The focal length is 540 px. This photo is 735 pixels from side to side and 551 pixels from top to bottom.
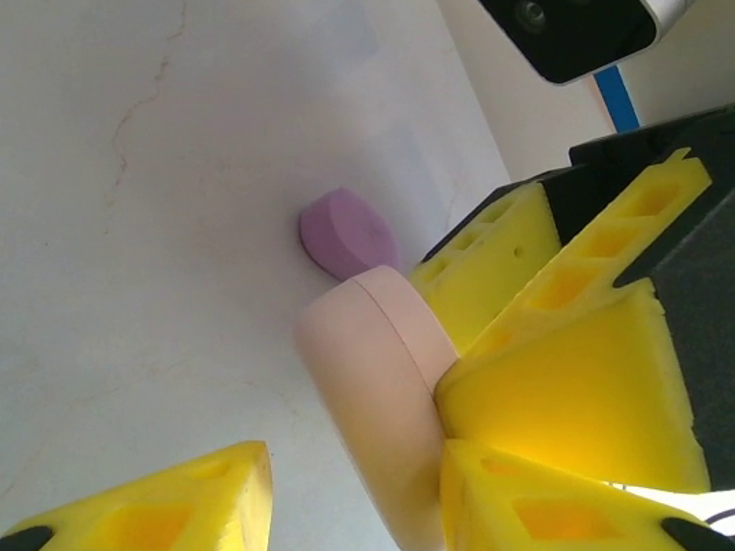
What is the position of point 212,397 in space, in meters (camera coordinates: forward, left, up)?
(0.197, 0.057, -0.045)

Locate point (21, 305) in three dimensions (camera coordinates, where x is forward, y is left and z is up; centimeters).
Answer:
(15.2, 10.1, -0.9)

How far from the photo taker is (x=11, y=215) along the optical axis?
0.516 ft

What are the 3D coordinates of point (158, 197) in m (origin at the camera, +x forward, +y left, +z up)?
(0.207, 0.082, 0.031)

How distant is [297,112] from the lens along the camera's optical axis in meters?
0.31

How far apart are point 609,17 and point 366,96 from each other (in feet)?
0.96

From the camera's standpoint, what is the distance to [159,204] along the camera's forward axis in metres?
0.21

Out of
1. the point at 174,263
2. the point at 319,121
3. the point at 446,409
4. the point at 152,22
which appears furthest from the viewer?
the point at 319,121

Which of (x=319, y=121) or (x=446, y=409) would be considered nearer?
(x=446, y=409)

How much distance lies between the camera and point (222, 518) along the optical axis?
0.214 feet

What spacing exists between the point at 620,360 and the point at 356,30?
0.41 m

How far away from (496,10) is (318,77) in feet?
0.74

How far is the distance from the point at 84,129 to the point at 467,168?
0.41 metres

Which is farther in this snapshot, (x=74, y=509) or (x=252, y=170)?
(x=252, y=170)

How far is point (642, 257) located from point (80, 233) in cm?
16.5

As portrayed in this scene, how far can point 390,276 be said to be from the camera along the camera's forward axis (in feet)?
0.35

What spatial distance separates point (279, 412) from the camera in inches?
8.80

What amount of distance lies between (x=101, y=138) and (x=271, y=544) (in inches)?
6.41

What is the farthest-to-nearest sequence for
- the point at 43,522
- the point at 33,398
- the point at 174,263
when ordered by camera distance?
the point at 174,263 > the point at 33,398 > the point at 43,522

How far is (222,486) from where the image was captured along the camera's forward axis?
0.241 ft

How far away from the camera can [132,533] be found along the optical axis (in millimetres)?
70

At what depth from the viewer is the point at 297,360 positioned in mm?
242

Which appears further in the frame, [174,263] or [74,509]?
[174,263]
